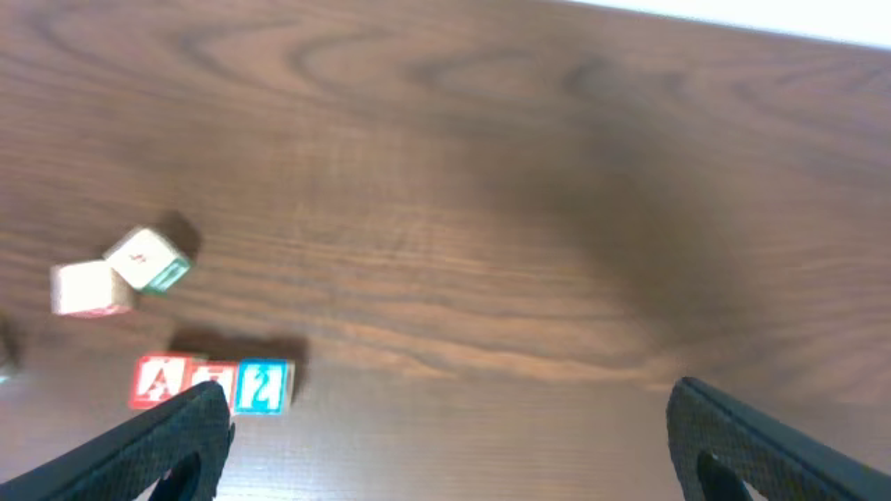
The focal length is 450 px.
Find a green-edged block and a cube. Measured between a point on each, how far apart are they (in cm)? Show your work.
Green-edged block: at (169, 277), depth ≈ 30.9 cm
Cube: at (144, 258), depth ≈ 29.4 cm
Difference in the image plane ≈ 1.6 cm
Depth difference = 30.9 - 29.4 = 1.5 cm
Total distance = √(difference in the image plane² + depth difference²) = √(1.6² + 1.5²) = 2.2 cm
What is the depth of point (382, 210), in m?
0.35
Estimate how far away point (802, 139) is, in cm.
41.3
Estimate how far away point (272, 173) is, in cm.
34.9
